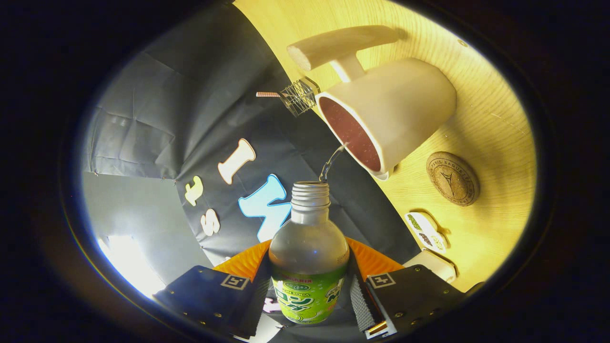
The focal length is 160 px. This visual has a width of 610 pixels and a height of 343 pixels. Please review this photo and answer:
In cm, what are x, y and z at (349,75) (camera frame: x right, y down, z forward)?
(2.3, -6.9, 7.1)

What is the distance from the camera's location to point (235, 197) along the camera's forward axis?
30.75 inches

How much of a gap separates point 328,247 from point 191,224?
1339 millimetres

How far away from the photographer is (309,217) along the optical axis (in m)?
0.103

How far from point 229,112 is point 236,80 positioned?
246 millimetres

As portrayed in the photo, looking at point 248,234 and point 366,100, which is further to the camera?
point 248,234

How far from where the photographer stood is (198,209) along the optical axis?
90.5 centimetres

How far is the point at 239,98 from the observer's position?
752 millimetres

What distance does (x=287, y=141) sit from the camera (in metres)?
0.710

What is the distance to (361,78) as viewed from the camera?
2.85 inches

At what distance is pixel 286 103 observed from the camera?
0.393 m

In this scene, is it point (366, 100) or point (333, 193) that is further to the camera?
point (333, 193)

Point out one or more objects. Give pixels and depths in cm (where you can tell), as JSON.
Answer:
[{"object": "bottle", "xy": [309, 257], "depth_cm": 9.0}, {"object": "cup", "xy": [400, 114], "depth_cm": 6.9}, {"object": "round coaster", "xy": [452, 178]}]

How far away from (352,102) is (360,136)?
5.2cm

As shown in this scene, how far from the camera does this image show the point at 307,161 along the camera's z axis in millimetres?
668

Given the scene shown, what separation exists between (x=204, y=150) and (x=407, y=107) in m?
1.165

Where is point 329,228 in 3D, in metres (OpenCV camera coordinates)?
(0.014, 0.042, 0.106)

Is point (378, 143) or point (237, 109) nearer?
point (378, 143)
